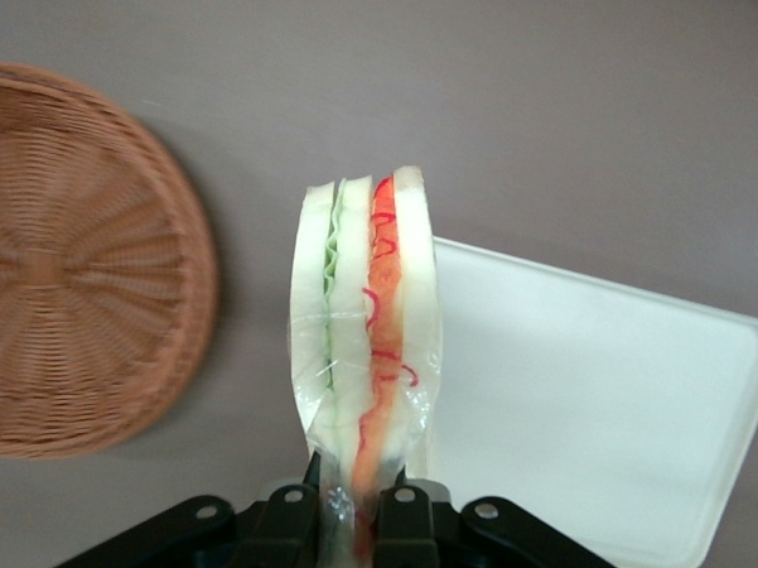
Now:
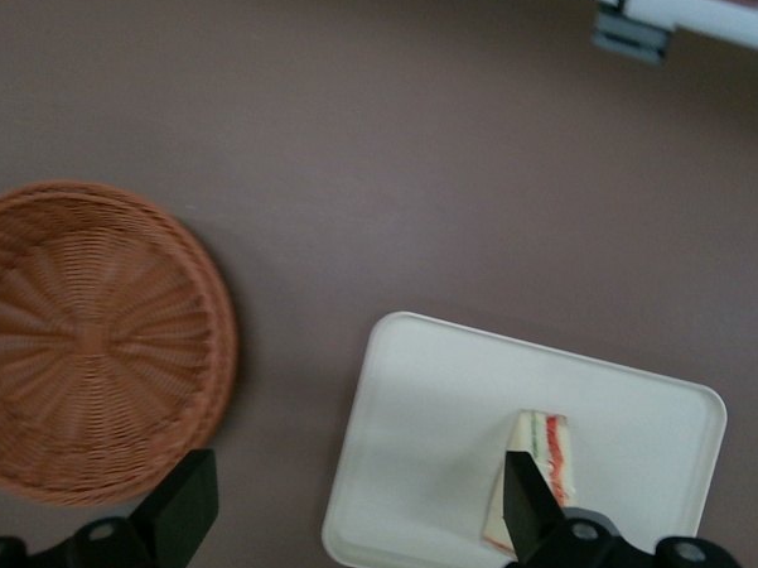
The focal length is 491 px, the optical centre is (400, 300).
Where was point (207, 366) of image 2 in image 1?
[183, 299]
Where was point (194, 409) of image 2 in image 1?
[172, 349]
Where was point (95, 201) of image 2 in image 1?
[21, 88]
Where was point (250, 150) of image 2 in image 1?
[222, 28]
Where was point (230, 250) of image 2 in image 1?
[203, 158]
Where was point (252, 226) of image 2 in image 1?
[230, 127]
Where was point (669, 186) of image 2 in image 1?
[742, 78]
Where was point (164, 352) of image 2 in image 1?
[131, 282]
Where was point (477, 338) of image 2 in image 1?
[501, 265]
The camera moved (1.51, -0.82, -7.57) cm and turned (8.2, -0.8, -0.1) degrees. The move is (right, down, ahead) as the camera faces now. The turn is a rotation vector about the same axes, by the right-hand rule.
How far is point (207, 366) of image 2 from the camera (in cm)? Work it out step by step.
Match in image 1: (183, 299)
Lens distortion: small
Corrected for the turn = (183, 299) rotated by (-8.2, 0.8, 0.1) degrees = (189, 369)
Shift in x = 189 - 207 = -18 px
Pixels from centre = 189 - 400 = -211 px
Depth = (focal length * move right - pixels from centre * move ahead) / shift = (491 * 1.51 - (-211) * (-7.57)) / (-18) = (741.41 - 1597.27) / (-18) = -855.86 / (-18) = 47.5 cm
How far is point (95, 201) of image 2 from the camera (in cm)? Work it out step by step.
Match in image 1: (21, 88)
Lens distortion: small
Corrected for the turn = (21, 88) rotated by (-8.2, 0.8, 0.1) degrees = (50, 168)
Shift in x = 50 - 95 = -45 px
Pixels from centre = 50 - 400 = -350 px
Depth = (focal length * move right - pixels from centre * move ahead) / shift = (491 * 1.51 - (-350) * (-7.57)) / (-45) = (741.41 - 2649.5) / (-45) = -1908.09 / (-45) = 42.4 cm
